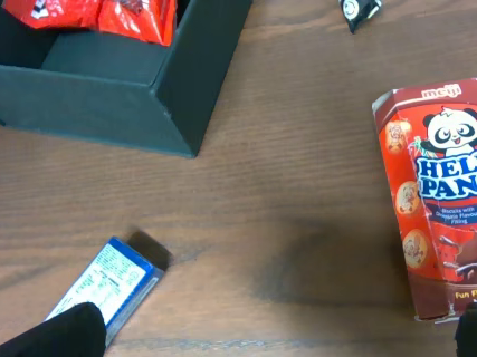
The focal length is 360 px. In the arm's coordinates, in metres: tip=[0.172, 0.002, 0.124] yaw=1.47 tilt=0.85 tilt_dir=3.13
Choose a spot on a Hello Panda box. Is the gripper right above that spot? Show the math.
Hello Panda box: at (475, 256)
Spot straight below the gripper: (303, 347)
Error right in the picture ≈ 0.093 m
Error up in the picture ≈ 0.043 m
Picture right, in the arm's axes = (cos(yaw), sin(yaw)) = (cos(1.47), sin(1.47)) = (0.101, 0.995)
Picture up, in the arm's axes = (-sin(yaw), cos(yaw)) = (-0.995, 0.101)
Move = error right × picture right + error up × picture up = 0.093 × (0.101, 0.995) + 0.043 × (-0.995, 0.101) = (-0.033, 0.097) m
Target = tip + move = (0.172, 0.002) + (-0.033, 0.097) = (0.139, 0.099) m
Distance to move = √((-0.033)² + 0.097²) = 0.102 m
Lined up (within 0.02 m)? 0.102 ≥ 0.02, so no
